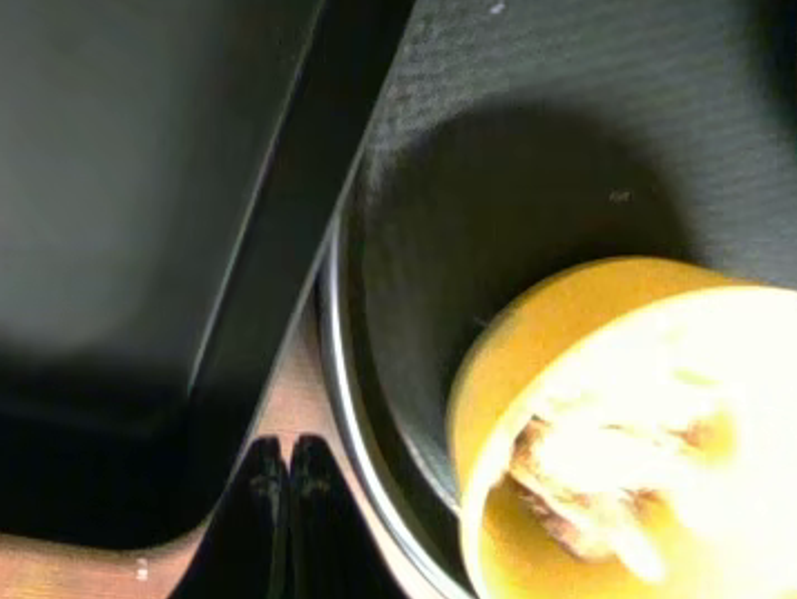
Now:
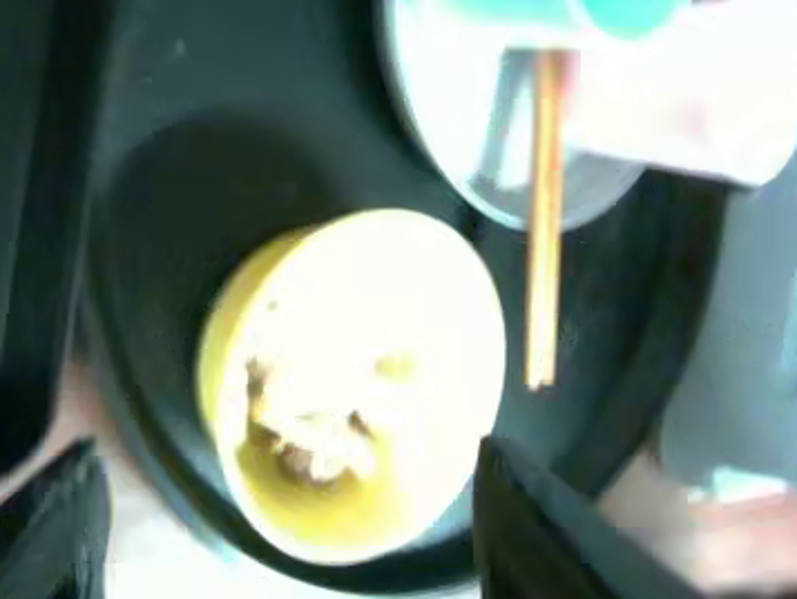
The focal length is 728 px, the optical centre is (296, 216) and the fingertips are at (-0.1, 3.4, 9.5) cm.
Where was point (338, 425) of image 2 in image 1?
[619, 505]
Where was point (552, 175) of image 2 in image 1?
out of view
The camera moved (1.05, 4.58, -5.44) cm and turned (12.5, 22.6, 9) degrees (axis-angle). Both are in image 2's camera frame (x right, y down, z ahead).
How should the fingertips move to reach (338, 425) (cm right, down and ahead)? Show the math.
Same point in image 1: (619, 505)
Lens distortion: small
Without the rotation = (619, 505) rotated by (-12.5, -22.6, -9) degrees = (382, 632)
Parallax in y = 632 - 425 = 207 px
Pixels from centre = 632 - 216 = 416 px
Depth = (focal length * move down - pixels from centre * move ahead) / parallax = (728 * 4.58 - 416 * (-5.44)) / 207 = (3334.24 - (-2263.04)) / 207 = 5597.28 / 207 = 27.0 cm
Right of the camera = (x - centre x) * depth / focal length = (338 - 296) * 27.0 / 728 = 1.6 cm
Down from the camera = (y - centre y) * depth / focal length = (425 - 216) * 27.0 / 728 = 7.8 cm
Offset = (right, down, depth) - fingertips = (1.6, 7.8, 27.0) - (-0.1, 3.4, 9.5) = (1.7, 4.4, 17.5) cm
Between the fingers? no
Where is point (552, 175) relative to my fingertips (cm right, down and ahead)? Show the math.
Same point in image 1: out of view, so can't triangulate
Depth by eye ~ 32.2 cm
Right of the camera = (x - centre x) * depth / focal length = (552 - 296) * 32.2 / 728 = 11.3 cm
Down from the camera = (y - centre y) * depth / focal length = (175 - 216) * 32.2 / 728 = -1.8 cm
Offset = (right, down, depth) - fingertips = (11.3, -1.8, 32.2) - (-0.1, 3.4, 9.5) = (11.4, -5.2, 22.7) cm
Between the fingers? no
